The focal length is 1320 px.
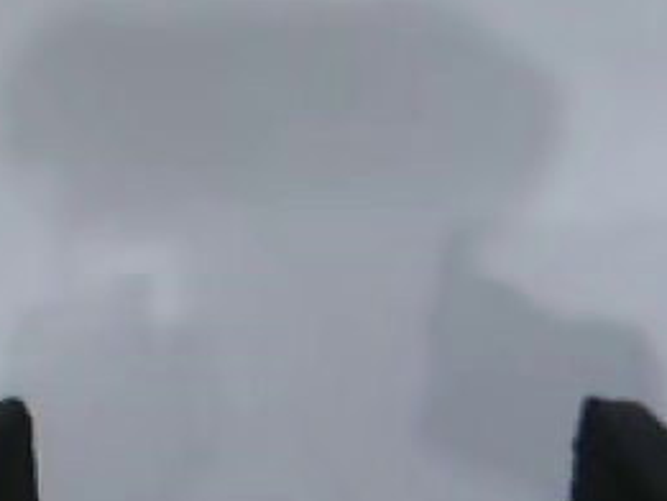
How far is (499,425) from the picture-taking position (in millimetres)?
211

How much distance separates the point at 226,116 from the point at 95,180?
24 millimetres

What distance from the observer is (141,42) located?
0.217 m

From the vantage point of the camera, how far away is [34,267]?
0.723 feet

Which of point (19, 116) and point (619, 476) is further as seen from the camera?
point (19, 116)

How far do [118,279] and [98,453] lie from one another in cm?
2.9

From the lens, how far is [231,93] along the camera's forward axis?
21.5 cm

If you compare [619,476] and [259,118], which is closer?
[619,476]

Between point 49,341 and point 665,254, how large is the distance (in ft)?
0.331

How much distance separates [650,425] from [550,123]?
0.324 feet

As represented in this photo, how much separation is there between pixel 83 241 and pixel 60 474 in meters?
0.039

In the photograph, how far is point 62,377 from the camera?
22.0 cm

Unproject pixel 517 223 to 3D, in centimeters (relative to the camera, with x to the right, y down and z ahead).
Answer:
(2.9, -0.4, 21.0)

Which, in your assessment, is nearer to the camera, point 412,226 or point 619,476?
point 619,476

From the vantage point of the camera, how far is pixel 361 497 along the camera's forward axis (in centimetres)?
21.5

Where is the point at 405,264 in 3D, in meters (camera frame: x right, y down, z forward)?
(0.011, 0.002, 0.213)

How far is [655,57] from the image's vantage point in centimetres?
20.6

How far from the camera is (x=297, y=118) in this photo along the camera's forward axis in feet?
0.702

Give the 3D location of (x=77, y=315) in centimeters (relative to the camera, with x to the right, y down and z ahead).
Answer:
(-4.3, 1.1, 22.0)

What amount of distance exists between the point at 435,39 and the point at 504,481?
7.1cm

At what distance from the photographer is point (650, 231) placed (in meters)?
0.207
